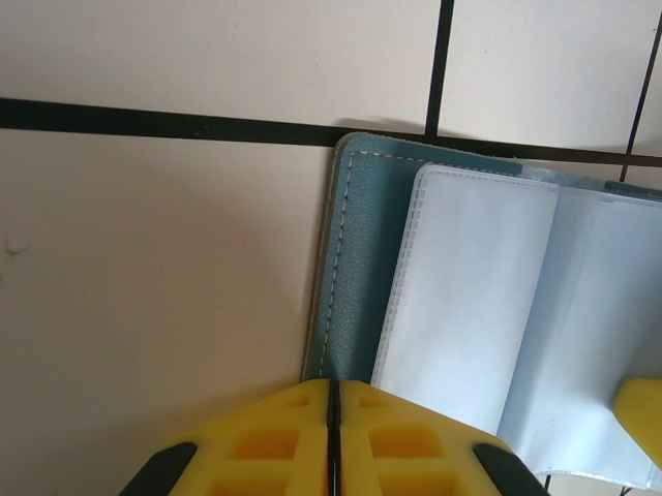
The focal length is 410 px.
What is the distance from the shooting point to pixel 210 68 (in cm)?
6.6

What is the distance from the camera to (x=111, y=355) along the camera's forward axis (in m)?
0.069

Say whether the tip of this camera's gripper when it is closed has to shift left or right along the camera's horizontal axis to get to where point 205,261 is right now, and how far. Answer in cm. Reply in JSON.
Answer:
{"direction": "left", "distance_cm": 2.4}

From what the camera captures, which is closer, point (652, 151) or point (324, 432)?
point (324, 432)

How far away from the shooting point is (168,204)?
6.8 centimetres

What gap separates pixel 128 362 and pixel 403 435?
0.050m

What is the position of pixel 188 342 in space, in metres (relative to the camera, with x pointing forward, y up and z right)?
(0.076, -0.017, -0.026)

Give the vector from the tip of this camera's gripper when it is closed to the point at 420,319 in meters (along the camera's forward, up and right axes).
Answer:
(0.003, 0.018, 0.020)

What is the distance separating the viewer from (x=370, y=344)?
94 mm

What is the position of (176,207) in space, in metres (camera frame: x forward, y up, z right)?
(0.069, 0.007, -0.026)

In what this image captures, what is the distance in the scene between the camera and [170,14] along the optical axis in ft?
0.201

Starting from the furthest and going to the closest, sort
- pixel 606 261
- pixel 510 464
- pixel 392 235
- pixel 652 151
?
pixel 652 151 > pixel 606 261 > pixel 392 235 > pixel 510 464

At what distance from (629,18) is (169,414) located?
0.549 ft

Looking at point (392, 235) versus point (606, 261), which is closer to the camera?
point (392, 235)

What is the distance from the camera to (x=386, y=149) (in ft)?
0.275

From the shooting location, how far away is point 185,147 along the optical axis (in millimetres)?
67

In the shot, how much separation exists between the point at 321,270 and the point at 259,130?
3.1 cm

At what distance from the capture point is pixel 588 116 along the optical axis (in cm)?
12.7

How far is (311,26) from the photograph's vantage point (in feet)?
0.240

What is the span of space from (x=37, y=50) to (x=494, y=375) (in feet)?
0.413

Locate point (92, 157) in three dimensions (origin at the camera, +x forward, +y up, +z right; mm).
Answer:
(61, 14, -35)

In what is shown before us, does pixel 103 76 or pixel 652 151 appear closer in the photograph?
pixel 103 76

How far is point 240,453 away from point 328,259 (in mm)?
39

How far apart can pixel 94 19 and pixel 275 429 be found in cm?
6.9

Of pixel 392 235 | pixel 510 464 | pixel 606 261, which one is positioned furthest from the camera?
pixel 606 261

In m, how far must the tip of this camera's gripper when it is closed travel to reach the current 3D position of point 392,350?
0.017

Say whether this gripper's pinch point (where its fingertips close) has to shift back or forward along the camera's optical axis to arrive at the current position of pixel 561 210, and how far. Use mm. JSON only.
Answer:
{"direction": "forward", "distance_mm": 22}
